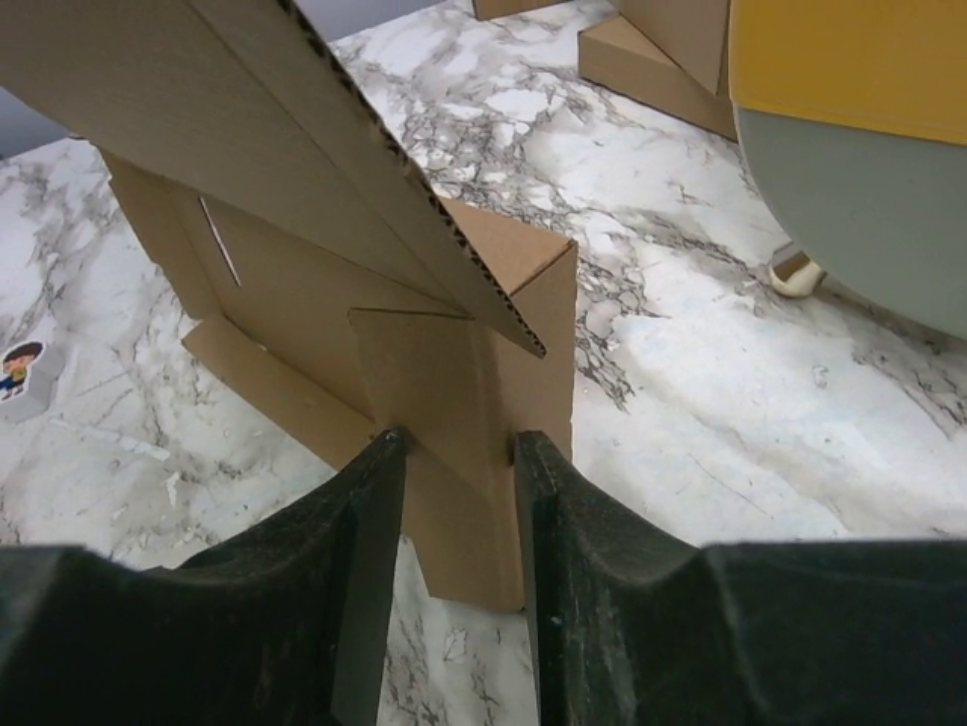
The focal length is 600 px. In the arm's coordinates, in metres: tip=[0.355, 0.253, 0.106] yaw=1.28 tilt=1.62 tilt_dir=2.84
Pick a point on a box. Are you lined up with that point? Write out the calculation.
Box: pixel (274, 139)
Spot straight below the gripper: (459, 438)
Offset right in the picture ≈ -0.014 m
Offset up in the picture ≈ 0.000 m
Picture right, in the arm's axes = (cos(yaw), sin(yaw)) = (cos(1.28), sin(1.28)) = (0.287, 0.958)
Picture up, in the arm's axes = (-sin(yaw), cos(yaw)) = (-0.958, 0.287)
Move = offset right × picture right + offset up × picture up = -0.014 × (0.287, 0.958) + 0.000 × (-0.958, 0.287) = (-0.004, -0.013) m
Target = tip + move = (0.355, 0.253) + (-0.004, -0.013) = (0.351, 0.240) m
Distance to move = √((-0.004)² + (-0.013)²) = 0.014 m
Lined up (within 0.02 m)? 0.014 < 0.02, so yes
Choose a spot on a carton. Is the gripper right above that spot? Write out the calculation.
Carton: pixel (689, 29)
Spot straight below the gripper: (459, 438)
Offset right in the picture ≈ 0.130 m
Offset up in the picture ≈ 0.287 m
Picture right, in the arm's axes = (cos(yaw), sin(yaw)) = (cos(1.28), sin(1.28)) = (0.287, 0.958)
Picture up, in the arm's axes = (-sin(yaw), cos(yaw)) = (-0.958, 0.287)
Move = offset right × picture right + offset up × picture up = 0.130 × (0.287, 0.958) + 0.287 × (-0.958, 0.287) = (-0.238, 0.207) m
Target = tip + move = (0.355, 0.253) + (-0.238, 0.207) = (0.117, 0.460) m
Distance to move = √((-0.238)² + 0.207²) = 0.315 m
Lined up (within 0.02 m)? 0.315 ≥ 0.02, so no
